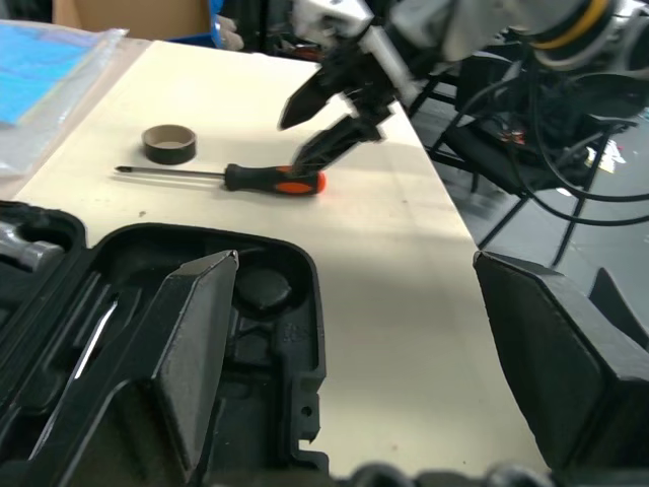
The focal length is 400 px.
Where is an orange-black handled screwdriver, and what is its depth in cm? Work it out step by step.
Position in the image: (276, 180)
Opposite edges: (116, 167), (325, 183)
Apparent size = √((325 - 116)² + (183 - 167)²) = 210 px
Actual size ≈ 19.5 cm
Distance = focal length × actual size / apparent size = 400 × 19.5 / 210 = 37.1 cm
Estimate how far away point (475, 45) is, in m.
0.278
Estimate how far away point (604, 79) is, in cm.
29.0
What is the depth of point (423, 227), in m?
0.372
